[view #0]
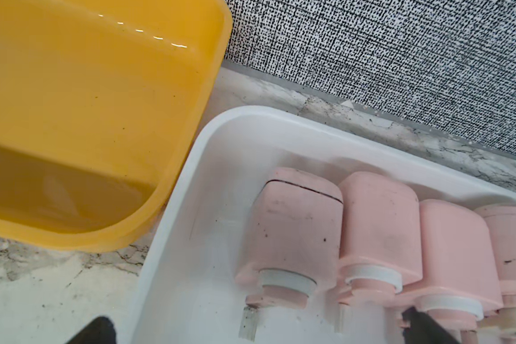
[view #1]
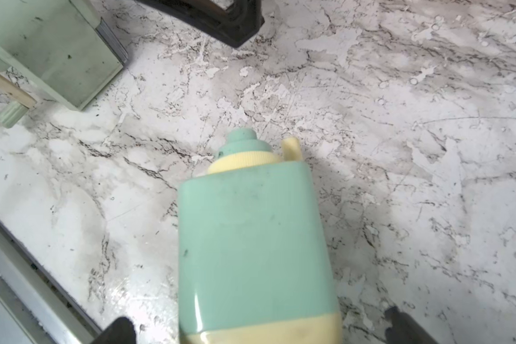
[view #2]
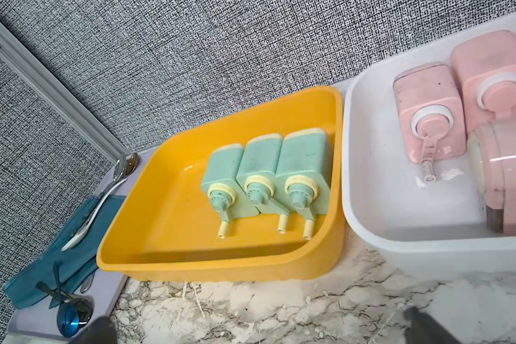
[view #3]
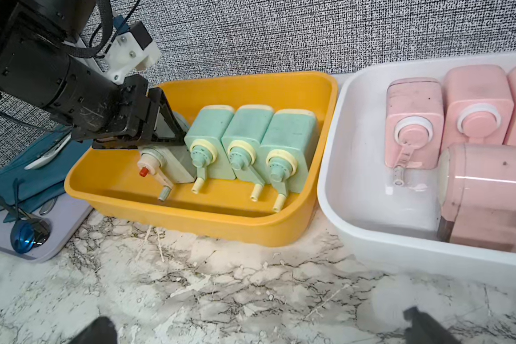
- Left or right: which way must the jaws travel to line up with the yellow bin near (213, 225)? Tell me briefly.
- Left for the yellow bin near (213, 225).
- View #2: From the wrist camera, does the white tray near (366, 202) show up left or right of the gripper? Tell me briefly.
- Right, as far as I can tell.
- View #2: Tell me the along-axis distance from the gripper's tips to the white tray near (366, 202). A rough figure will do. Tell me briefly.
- About 0.19 m along the axis.
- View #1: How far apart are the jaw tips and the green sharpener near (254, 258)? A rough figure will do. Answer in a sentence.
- I'd put it at 0.02 m.
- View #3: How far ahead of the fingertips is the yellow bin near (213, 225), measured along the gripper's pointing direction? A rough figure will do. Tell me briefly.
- About 0.19 m.
